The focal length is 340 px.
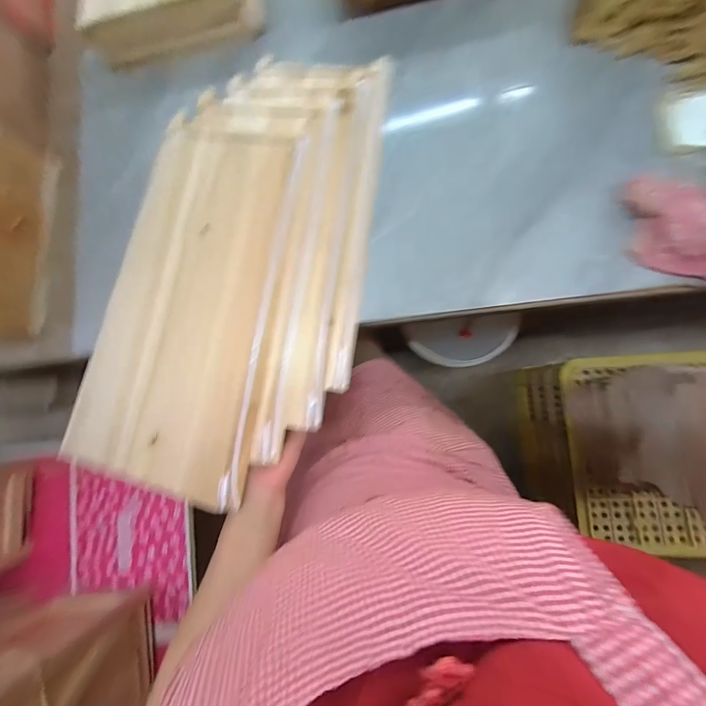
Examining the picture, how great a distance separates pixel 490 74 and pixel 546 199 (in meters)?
0.186

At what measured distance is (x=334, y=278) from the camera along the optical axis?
0.415m

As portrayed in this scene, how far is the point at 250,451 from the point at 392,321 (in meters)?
0.234

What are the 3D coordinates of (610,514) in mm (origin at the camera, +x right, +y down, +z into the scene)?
(534, 335, 701)

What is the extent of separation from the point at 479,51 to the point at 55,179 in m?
0.666

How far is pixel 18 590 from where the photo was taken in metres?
0.717

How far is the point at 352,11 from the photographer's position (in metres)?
0.465

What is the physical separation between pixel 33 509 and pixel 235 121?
0.919 meters

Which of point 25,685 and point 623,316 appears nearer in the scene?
point 25,685

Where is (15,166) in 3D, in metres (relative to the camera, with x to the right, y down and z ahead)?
(-0.529, -0.291, 0.524)

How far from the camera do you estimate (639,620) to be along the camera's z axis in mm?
150

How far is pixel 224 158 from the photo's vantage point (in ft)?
1.348

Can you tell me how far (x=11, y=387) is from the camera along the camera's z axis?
33.90 inches

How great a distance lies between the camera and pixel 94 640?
0.544 m

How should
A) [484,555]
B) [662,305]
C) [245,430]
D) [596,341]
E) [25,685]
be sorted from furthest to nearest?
[596,341], [662,305], [25,685], [245,430], [484,555]

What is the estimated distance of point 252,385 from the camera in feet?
1.250

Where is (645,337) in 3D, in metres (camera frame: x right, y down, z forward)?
(0.733, -0.039, 0.849)

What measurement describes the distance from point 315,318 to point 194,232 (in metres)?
0.180

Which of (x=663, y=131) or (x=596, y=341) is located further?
(x=596, y=341)

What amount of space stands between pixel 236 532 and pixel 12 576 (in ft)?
2.457

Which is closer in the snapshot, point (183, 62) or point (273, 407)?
point (273, 407)

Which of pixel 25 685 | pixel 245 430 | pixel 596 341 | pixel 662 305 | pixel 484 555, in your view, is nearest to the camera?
pixel 484 555

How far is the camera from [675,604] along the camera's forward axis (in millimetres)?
172
